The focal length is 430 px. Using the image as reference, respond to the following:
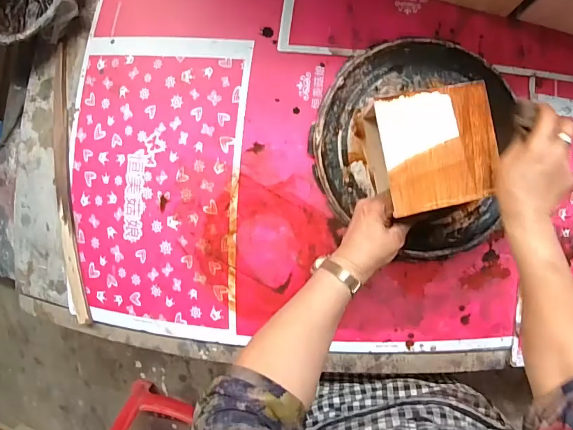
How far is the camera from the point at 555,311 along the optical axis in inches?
12.88

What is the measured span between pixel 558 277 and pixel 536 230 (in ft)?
0.172

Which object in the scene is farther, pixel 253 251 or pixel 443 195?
pixel 253 251

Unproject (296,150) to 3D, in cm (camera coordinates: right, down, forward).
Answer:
(1.4, -8.5, 57.2)

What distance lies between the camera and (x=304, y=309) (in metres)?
0.404

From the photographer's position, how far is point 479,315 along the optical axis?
1.820 ft

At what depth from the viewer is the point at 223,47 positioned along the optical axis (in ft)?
1.872

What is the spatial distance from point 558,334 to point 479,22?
0.451 meters

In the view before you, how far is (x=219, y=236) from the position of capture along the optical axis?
58.1 cm

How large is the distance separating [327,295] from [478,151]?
0.219 m

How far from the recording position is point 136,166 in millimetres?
589

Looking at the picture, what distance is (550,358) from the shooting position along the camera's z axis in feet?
1.065

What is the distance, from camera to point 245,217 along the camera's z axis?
57.9cm

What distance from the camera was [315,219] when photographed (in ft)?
1.865

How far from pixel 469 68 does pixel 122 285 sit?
58.8 cm

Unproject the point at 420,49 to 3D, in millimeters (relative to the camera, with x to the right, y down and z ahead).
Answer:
(177, -227, 535)

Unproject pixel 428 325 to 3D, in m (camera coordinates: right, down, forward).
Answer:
(0.188, 0.157, 0.562)

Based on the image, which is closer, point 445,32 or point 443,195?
point 443,195

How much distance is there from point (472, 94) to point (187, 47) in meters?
0.400

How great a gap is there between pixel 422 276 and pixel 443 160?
19.7 cm
